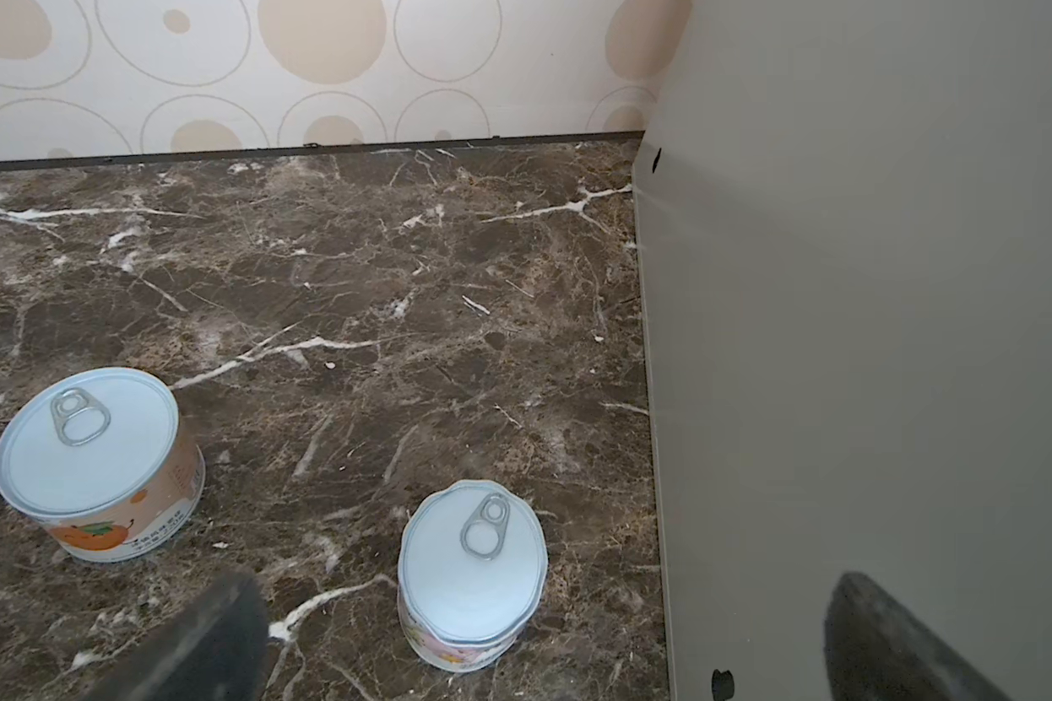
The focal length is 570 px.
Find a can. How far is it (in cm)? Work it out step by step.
Location: (97, 458)
Edge pixels: (54, 384), (145, 552)
Size in the image = sqrt((145 - 54)**2 + (552 - 384)**2) = 191 px
Real size ~ 9.5 cm
Depth = focal length * real size / size in the image = 570 * 9.5 / 191 = 28.4 cm
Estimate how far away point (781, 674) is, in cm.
23.0
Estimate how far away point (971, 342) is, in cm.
16.9
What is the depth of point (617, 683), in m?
0.317
